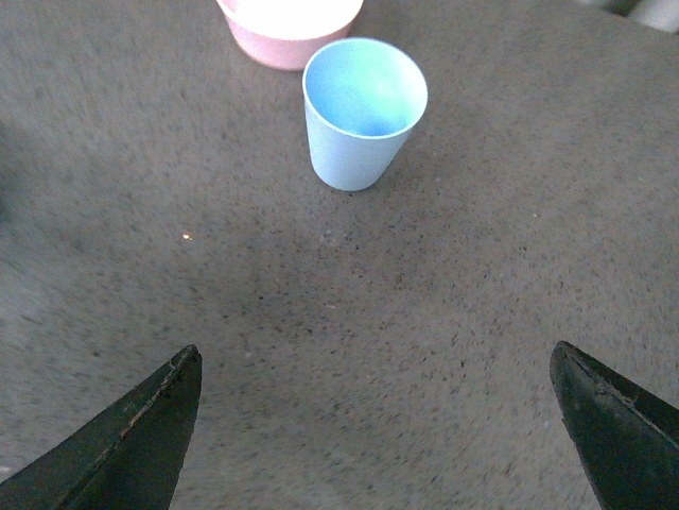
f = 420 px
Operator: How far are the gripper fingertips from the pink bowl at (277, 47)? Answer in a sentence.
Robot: The gap from the gripper tips to the pink bowl at (277, 47) is around 29.8 cm.
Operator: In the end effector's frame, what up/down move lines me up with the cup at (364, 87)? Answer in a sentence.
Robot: The up/down offset of the cup at (364, 87) from the tool axis, in the gripper's frame, is 2.6 cm up.
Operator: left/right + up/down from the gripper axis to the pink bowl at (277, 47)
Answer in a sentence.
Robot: To line the gripper up with the pink bowl at (277, 47) in its own frame, it should move 5.7 cm to the left and 4.9 cm up.
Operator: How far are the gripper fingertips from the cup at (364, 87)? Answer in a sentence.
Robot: The gap from the gripper tips to the cup at (364, 87) is around 24.1 cm.
